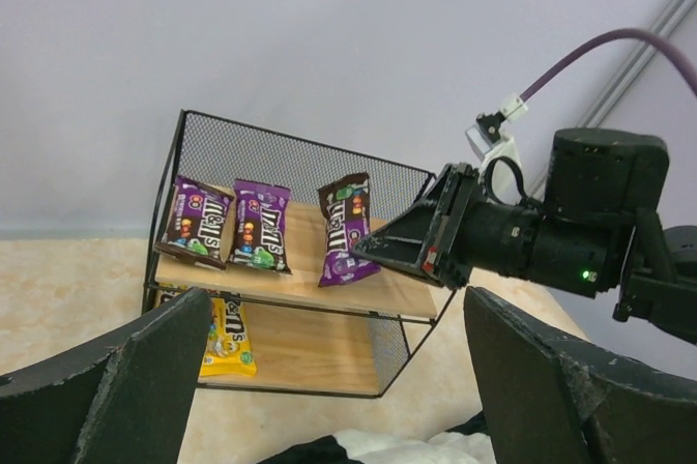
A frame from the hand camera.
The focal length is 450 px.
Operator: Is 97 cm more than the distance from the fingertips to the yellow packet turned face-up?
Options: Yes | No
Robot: Yes
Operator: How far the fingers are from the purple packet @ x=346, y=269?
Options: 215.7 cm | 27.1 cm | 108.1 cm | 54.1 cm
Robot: 27.1 cm
